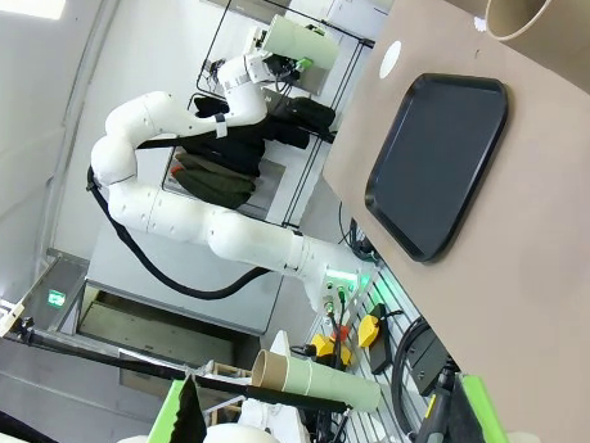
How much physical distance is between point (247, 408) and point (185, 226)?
2.442 ft

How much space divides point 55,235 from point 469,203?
4.944 m

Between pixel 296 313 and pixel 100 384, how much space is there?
5.916 feet

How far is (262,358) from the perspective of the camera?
2.822 feet

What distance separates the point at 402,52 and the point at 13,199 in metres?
3.549

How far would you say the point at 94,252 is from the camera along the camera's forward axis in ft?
14.460

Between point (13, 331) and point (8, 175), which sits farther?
point (8, 175)

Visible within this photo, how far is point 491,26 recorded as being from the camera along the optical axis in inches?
12.30

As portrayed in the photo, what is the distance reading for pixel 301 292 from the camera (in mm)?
4087

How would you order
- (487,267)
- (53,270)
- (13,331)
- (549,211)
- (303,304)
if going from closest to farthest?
1. (549,211)
2. (487,267)
3. (13,331)
4. (303,304)
5. (53,270)

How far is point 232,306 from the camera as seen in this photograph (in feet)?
15.508

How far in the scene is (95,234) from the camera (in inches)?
182.28

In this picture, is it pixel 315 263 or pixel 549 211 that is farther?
pixel 315 263

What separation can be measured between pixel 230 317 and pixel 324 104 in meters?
2.358

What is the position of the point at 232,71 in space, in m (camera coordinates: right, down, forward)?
(-0.162, -0.385, 1.143)

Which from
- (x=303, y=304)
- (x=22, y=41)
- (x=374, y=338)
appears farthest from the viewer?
(x=303, y=304)

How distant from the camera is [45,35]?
310.2 centimetres

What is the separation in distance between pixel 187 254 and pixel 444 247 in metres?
4.211

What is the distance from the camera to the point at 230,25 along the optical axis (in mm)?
4084

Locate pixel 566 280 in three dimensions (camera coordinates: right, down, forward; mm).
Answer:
(240, 49, 361)

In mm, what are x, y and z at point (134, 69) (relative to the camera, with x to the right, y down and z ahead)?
(-1552, -1478, 4172)

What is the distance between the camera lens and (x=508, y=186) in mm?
484

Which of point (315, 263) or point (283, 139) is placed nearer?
point (315, 263)
